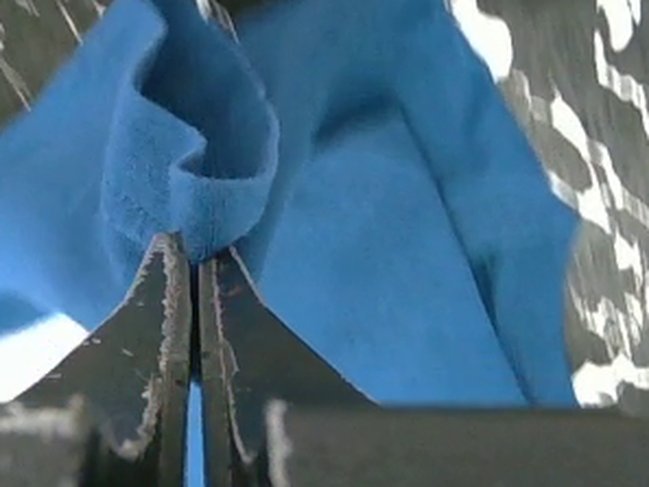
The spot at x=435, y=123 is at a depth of 31 cm.
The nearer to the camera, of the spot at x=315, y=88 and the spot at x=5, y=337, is the spot at x=315, y=88.
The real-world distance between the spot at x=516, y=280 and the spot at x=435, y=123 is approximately 6 cm.
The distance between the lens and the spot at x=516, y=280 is 30 cm.
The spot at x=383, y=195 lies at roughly 29 cm from the camera.
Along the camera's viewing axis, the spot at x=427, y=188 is 29 cm out.
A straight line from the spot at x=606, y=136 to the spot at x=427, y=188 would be 7 cm long.
